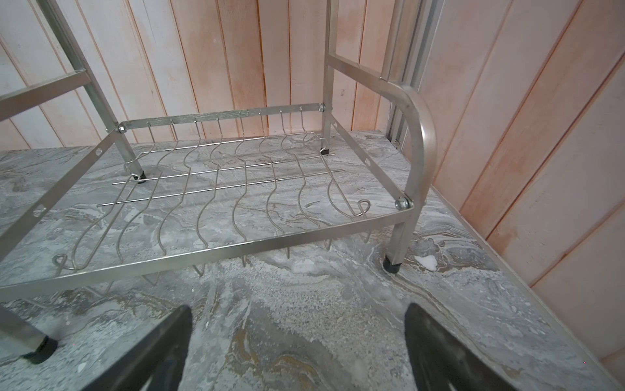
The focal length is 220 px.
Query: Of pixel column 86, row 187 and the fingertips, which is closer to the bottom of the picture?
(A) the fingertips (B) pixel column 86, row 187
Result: (A)
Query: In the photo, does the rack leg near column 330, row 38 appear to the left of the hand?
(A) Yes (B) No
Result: (B)
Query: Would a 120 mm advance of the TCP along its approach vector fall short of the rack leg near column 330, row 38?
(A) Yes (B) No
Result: (A)
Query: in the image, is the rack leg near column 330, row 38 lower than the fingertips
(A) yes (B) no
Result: (B)
